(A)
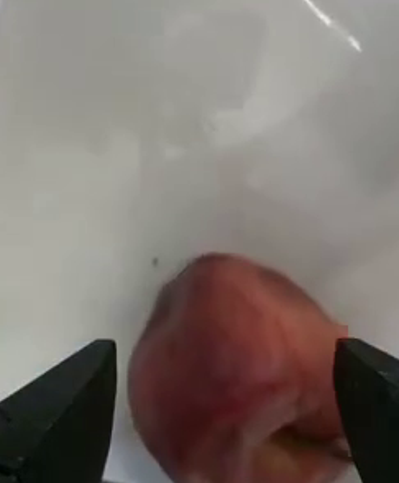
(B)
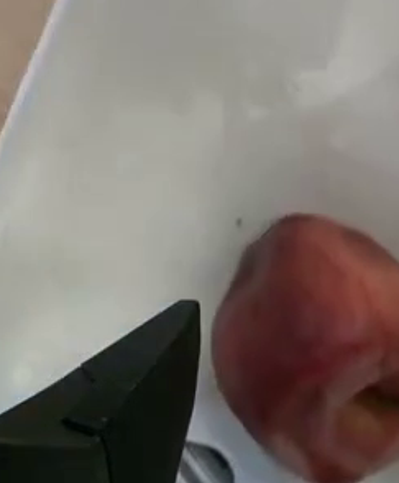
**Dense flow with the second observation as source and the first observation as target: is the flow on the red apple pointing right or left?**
Left

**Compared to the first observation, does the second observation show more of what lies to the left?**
Yes

